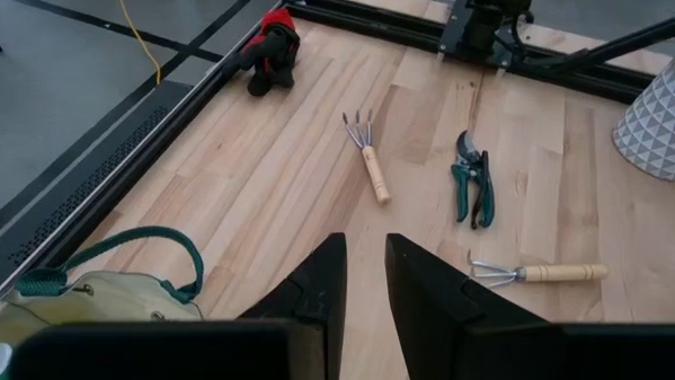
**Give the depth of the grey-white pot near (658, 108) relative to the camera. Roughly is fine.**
48 cm

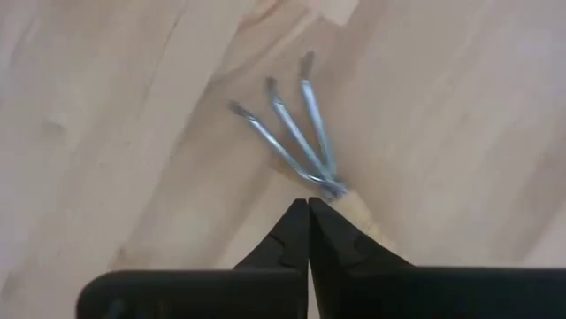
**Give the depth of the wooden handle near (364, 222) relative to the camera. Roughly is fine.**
15 cm

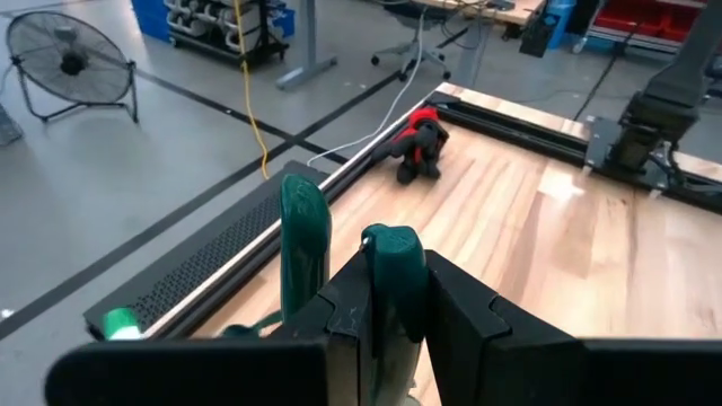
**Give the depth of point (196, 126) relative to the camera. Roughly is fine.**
222 cm

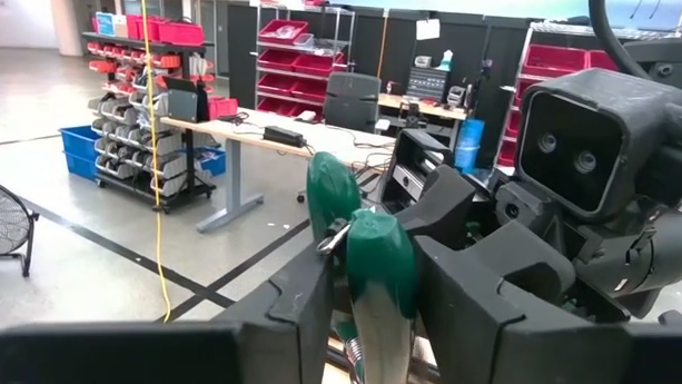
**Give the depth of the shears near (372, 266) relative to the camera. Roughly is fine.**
8 cm

